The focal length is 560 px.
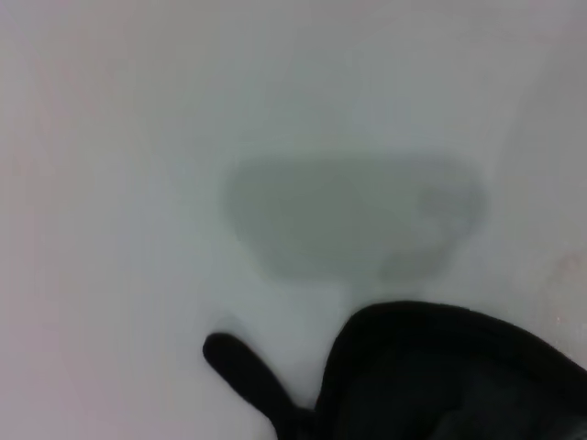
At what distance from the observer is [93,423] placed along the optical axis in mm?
273

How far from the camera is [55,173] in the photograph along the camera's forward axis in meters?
0.28

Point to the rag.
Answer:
(440, 376)

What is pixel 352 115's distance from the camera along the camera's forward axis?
0.25m

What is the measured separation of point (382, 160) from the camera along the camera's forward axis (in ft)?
0.81

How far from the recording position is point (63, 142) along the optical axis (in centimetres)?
27.6

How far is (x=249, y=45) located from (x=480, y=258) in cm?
14.3

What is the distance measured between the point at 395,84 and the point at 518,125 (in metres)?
0.05

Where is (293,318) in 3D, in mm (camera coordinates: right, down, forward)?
(3, 45, 260)

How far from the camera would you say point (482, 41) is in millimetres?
244

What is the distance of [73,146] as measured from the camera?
0.27 meters

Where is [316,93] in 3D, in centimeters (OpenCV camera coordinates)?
(1.3, -5.9, 25.3)

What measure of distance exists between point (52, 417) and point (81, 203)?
0.349 ft

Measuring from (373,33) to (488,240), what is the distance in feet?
0.34

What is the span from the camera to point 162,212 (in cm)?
26.5
